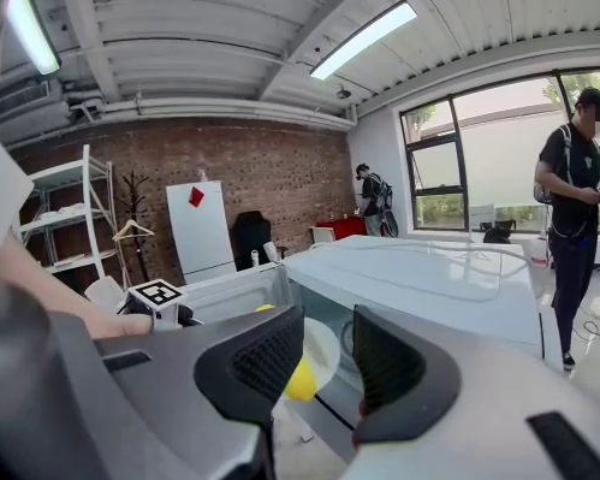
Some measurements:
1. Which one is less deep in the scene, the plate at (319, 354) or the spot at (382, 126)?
plate at (319, 354)
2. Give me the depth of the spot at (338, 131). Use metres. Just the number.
3.14
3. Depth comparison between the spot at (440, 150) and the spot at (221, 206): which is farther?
spot at (440, 150)
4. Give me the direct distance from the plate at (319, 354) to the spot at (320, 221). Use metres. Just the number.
3.01
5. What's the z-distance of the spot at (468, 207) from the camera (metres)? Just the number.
1.95
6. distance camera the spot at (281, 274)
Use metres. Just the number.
0.42
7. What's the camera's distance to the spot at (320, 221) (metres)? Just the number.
3.19
